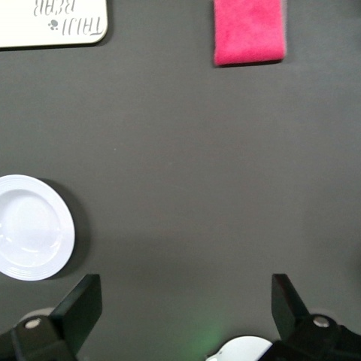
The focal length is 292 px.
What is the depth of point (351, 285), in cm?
55.2
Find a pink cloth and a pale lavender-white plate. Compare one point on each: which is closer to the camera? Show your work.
Pink cloth: pixel (250, 30), depth ~ 48.3 cm
Pale lavender-white plate: pixel (23, 227), depth ~ 60.4 cm
Comparison: 48.3 < 60.4
Answer: pink cloth
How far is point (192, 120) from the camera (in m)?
0.537
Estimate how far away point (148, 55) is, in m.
0.526
